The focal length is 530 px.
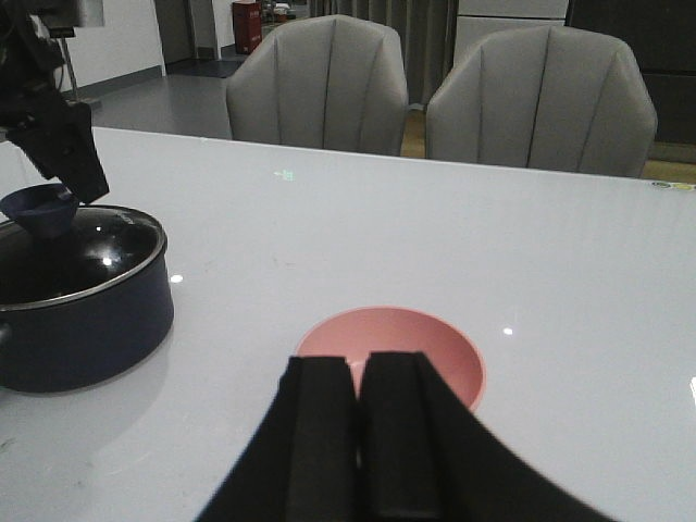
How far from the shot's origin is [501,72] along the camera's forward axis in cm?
123.2

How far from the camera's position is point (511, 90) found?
123.7 cm

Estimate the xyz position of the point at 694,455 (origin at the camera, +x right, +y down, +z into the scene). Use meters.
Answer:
(0.243, 0.144, 0.375)

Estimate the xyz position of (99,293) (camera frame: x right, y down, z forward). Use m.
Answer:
(-0.181, 0.033, 0.396)

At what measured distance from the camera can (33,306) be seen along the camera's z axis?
1.246 ft

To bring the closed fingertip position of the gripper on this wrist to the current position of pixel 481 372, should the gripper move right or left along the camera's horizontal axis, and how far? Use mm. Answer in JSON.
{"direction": "right", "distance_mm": 90}

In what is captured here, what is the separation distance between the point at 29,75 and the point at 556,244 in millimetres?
558

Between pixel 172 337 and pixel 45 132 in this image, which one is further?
pixel 172 337

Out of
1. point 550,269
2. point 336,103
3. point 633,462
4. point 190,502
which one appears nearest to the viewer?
point 190,502

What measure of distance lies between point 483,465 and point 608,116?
1.23 m

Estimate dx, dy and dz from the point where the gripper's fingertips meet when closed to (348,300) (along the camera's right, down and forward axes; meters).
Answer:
(0.001, 0.021, 0.425)

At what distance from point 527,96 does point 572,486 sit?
1.05 metres

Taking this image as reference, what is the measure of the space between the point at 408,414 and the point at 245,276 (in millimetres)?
507

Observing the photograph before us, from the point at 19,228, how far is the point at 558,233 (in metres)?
0.59

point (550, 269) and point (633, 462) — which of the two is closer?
point (633, 462)

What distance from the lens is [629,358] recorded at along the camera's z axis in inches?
18.32

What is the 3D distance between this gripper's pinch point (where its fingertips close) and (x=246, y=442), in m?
0.30

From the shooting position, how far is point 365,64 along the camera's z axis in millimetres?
1335

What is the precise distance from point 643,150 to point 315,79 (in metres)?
0.79

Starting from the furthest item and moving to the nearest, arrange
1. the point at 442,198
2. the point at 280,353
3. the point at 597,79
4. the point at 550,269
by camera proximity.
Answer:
1. the point at 597,79
2. the point at 442,198
3. the point at 550,269
4. the point at 280,353

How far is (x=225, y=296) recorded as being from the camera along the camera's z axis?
547 mm

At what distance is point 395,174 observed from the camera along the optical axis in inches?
33.77

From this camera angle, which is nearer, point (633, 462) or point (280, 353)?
point (633, 462)

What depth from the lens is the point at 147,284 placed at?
429 millimetres

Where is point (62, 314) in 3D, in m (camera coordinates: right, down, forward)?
(-0.203, 0.048, 0.388)

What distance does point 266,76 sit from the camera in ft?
4.55

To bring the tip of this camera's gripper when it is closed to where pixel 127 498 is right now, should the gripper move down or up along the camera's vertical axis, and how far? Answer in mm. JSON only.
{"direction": "down", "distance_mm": 128}
